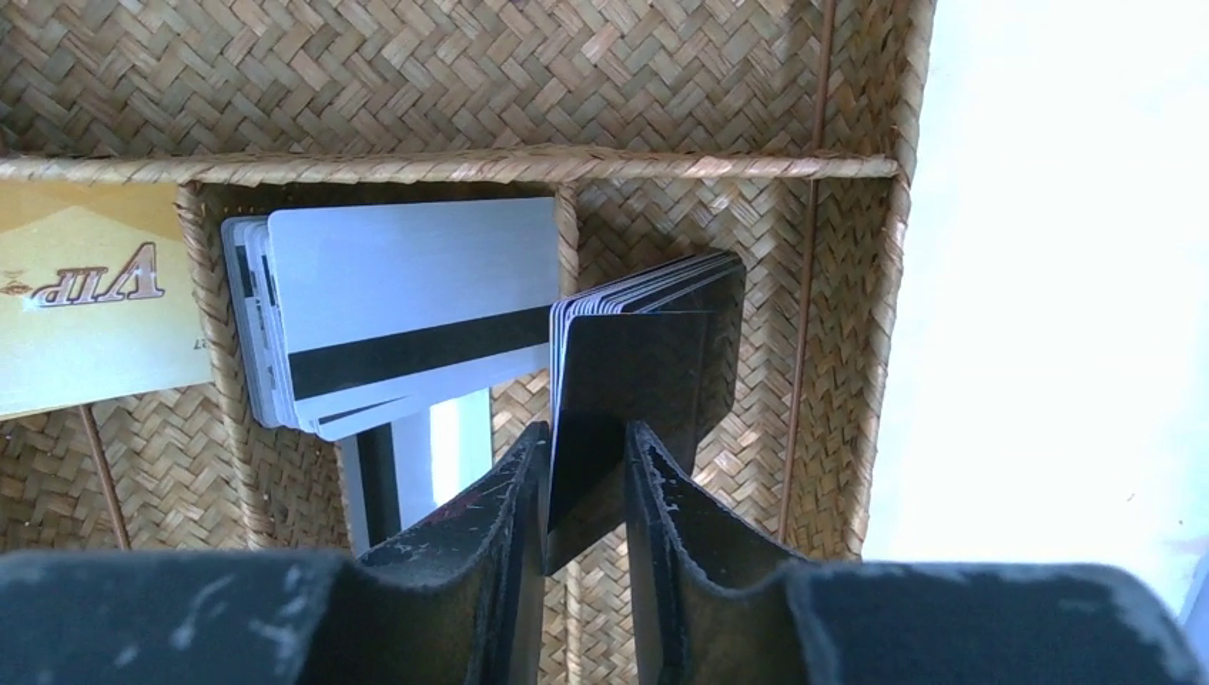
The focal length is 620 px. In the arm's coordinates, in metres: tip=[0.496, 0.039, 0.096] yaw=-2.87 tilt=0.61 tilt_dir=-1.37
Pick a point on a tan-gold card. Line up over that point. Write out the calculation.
Tan-gold card: at (99, 307)
Where the gripper would land: (588, 431)
Offset right in the picture ≈ -0.134 m
Offset up in the picture ≈ 0.024 m
Picture right, in the arm's axes = (cos(yaw), sin(yaw)) = (cos(-2.87), sin(-2.87)) = (-0.963, -0.268)
Picture up, in the arm's axes = (-sin(yaw), cos(yaw)) = (0.268, -0.963)
Move = offset right * picture right + offset up * picture up = -0.134 * (-0.963, -0.268) + 0.024 * (0.268, -0.963) = (0.135, 0.013) m
Target = tip + move = (0.496, 0.039) + (0.135, 0.013) = (0.631, 0.052) m
Length of the move = sqrt(0.135^2 + 0.013^2) = 0.136 m
Lined up before the move (within 0.02 m)? 0.136 >= 0.02, so no
